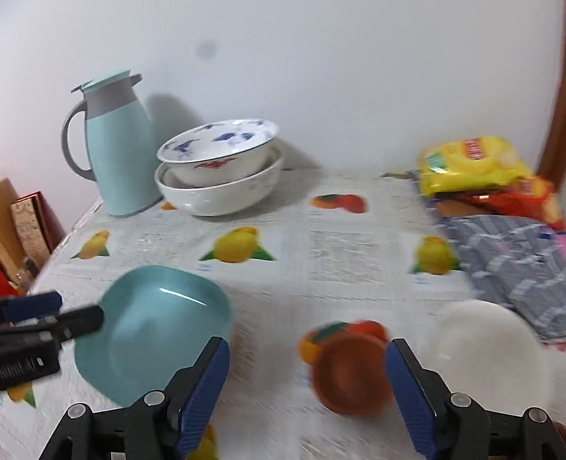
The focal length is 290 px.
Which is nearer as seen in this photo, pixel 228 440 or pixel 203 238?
pixel 228 440

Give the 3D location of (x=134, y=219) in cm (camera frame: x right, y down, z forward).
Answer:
(-24.5, -2.4, 42.7)

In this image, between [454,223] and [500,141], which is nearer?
[454,223]

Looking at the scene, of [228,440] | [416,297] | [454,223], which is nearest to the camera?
[228,440]

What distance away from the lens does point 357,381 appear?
201mm

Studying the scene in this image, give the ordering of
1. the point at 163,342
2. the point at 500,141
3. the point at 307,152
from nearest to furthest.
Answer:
1. the point at 163,342
2. the point at 500,141
3. the point at 307,152

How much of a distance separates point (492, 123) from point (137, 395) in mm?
695

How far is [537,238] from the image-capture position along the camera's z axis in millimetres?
271

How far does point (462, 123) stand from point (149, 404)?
23.52 inches

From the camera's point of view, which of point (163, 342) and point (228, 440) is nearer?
point (228, 440)

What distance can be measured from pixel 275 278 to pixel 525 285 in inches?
10.52

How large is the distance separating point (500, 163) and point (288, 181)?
34.7 cm

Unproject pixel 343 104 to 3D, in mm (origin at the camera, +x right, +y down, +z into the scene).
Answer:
(101, -224, 460)

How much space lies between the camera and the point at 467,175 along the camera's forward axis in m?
0.359

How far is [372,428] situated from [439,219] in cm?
30.9

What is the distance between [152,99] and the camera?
46.3 centimetres

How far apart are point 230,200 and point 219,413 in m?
0.250

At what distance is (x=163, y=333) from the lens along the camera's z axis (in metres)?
0.242

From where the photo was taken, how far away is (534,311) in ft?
0.582

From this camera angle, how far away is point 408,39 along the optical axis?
1.223 ft

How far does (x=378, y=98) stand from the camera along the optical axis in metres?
0.446

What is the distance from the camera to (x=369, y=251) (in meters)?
0.333

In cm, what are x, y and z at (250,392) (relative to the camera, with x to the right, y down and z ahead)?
(-2.9, 13.3, 20.7)
